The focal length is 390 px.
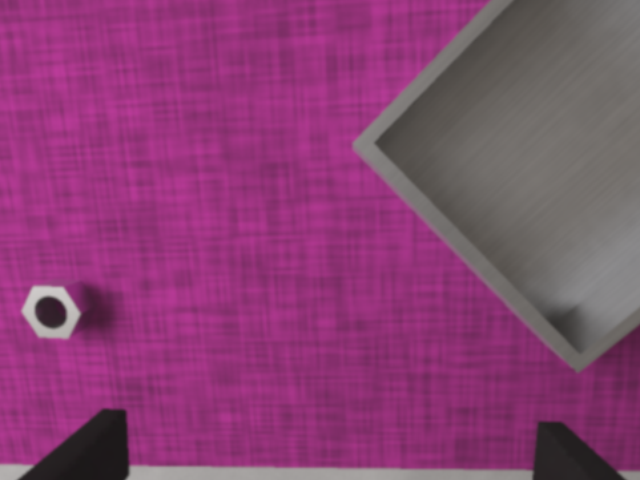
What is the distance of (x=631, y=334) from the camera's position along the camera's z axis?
18.4 cm

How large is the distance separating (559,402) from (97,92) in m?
0.268

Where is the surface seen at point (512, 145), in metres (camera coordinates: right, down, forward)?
(0.085, -0.042, 0.173)

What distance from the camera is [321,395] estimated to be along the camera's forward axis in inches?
7.94

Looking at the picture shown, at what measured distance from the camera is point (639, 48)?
0.534ft

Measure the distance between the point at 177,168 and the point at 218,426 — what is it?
0.444 feet

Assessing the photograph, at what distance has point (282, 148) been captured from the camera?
0.604 ft

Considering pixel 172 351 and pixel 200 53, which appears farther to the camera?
pixel 172 351

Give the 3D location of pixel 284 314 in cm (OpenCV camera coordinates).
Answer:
(-1.8, 3.7, 19.7)

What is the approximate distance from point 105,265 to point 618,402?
0.263 metres

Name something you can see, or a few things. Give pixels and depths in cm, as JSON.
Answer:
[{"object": "nut", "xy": [49, 314], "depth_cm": 20.1}, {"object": "tray", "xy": [546, 158], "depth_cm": 17.2}]

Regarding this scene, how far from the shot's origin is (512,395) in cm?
19.3

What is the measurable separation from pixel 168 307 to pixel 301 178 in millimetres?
94

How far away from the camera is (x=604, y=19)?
0.532ft

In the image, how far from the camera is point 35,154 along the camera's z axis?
0.638 ft

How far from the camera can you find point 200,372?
0.205 m
